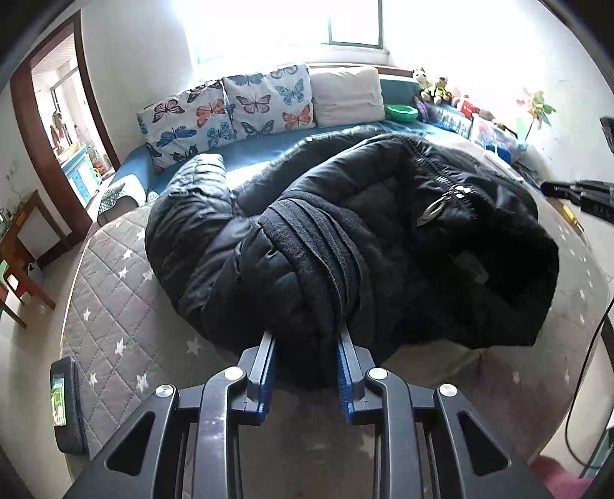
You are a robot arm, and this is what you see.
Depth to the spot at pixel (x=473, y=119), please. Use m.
1.119 m
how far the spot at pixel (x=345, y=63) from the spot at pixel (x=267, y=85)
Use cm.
98.5 cm
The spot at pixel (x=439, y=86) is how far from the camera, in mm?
1297 mm
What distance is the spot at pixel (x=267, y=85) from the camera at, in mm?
1120 mm
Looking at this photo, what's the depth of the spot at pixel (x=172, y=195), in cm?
23.3 cm
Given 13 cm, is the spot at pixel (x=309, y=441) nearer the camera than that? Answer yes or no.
No
